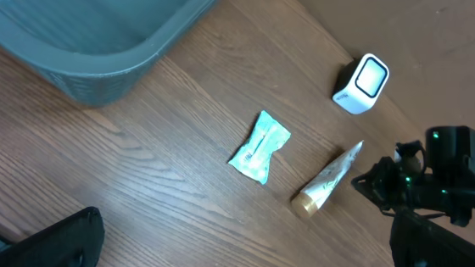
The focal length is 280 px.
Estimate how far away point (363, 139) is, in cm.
70.6
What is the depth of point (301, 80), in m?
0.657
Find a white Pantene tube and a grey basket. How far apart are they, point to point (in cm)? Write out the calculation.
White Pantene tube: pixel (313, 196), depth ≈ 55.3 cm
Grey basket: pixel (88, 25), depth ≈ 47.4 cm
Offset in the image plane ≈ 51.7 cm
Depth offset = 55.3 − 47.4 = 7.9 cm
Straight-line distance = √(offset in the image plane² + depth offset²) = √(51.7² + 7.9²) = 52.3 cm
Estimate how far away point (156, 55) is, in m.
0.316
